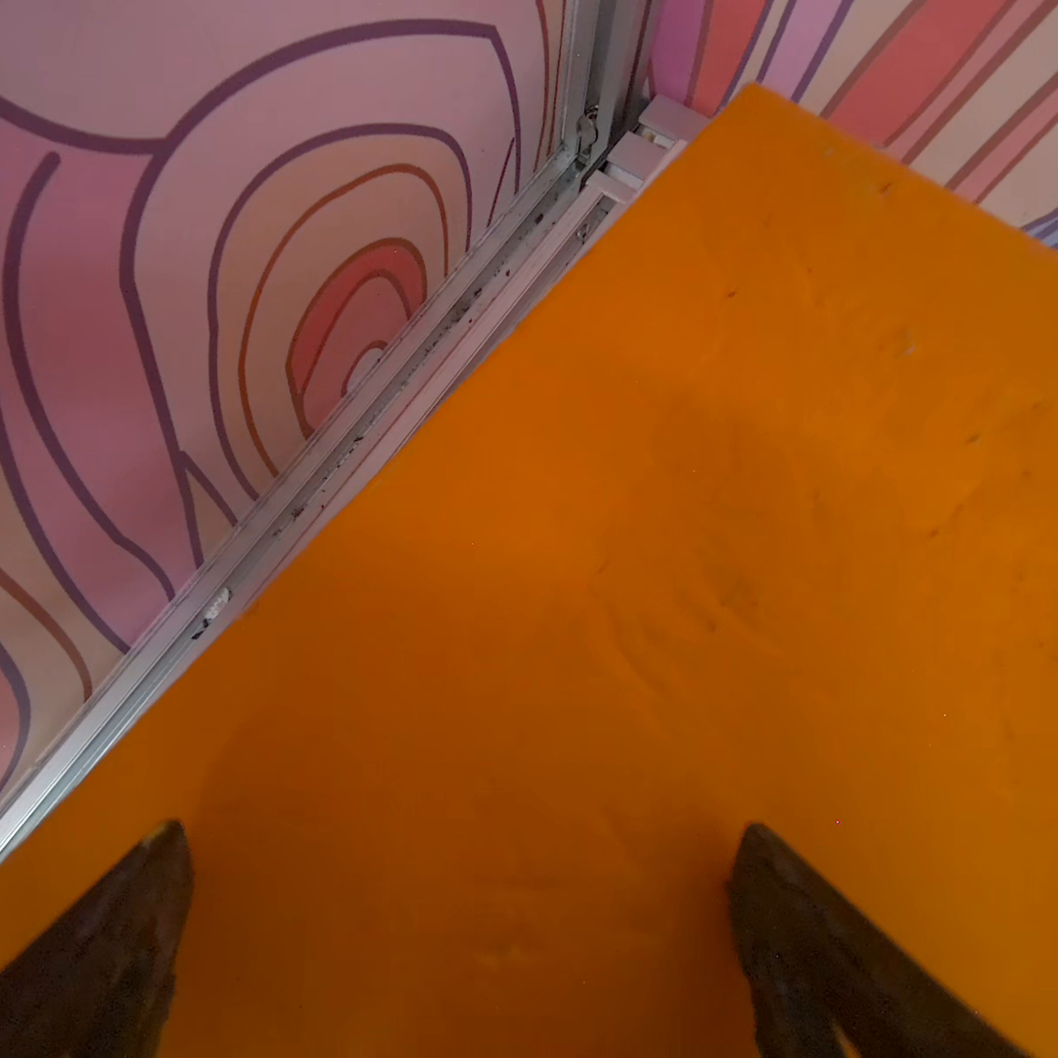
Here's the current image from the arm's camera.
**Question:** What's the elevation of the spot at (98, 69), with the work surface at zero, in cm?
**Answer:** 2.1 centimetres

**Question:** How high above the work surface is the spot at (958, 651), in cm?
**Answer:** 0.0 centimetres

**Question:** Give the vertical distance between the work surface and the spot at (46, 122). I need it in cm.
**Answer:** 1.9 centimetres

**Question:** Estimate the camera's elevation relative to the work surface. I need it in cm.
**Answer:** 11.2 centimetres

